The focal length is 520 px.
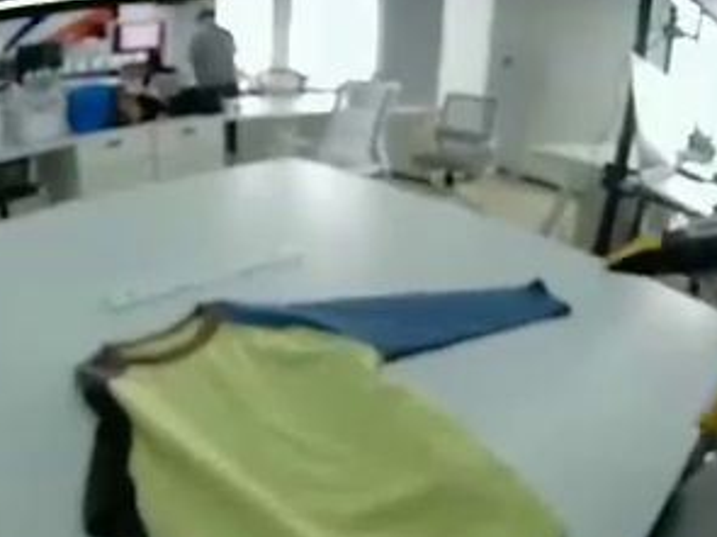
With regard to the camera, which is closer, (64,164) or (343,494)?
(343,494)

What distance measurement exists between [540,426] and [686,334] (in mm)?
371

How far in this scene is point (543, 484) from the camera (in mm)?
357

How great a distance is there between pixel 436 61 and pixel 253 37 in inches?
169.84

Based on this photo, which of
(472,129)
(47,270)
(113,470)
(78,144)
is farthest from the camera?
(472,129)

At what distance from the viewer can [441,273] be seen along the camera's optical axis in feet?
2.404

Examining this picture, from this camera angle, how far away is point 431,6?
424.1cm

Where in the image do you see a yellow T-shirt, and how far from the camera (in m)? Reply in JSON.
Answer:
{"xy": [324, 487], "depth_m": 0.340}

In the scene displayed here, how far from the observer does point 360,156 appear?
2.748 meters

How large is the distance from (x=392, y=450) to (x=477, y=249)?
1.723ft

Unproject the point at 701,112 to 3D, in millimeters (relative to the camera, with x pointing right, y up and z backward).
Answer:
(2643, 1337, -3258)

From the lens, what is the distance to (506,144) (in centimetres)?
545.7

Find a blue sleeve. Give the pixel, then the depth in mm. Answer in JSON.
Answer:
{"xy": [421, 314], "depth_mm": 601}

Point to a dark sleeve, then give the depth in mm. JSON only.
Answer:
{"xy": [113, 487], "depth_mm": 303}

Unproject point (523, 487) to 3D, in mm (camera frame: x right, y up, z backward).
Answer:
(124, -156, -341)

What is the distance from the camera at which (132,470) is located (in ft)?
1.052

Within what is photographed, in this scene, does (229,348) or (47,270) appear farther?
(47,270)

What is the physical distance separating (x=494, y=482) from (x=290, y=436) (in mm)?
163

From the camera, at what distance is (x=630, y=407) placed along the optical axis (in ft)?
1.502

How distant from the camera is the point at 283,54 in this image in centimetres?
736.4
